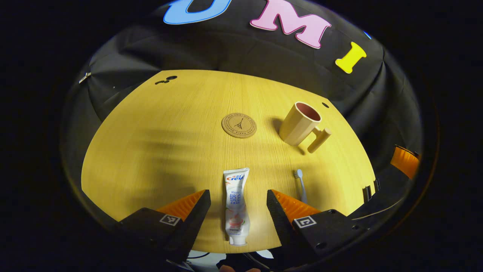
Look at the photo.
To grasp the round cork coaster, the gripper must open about 3.7 in.
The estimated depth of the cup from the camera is 9.2 in.
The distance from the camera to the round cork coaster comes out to 12.5 in.
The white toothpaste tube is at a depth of 6.0 in.
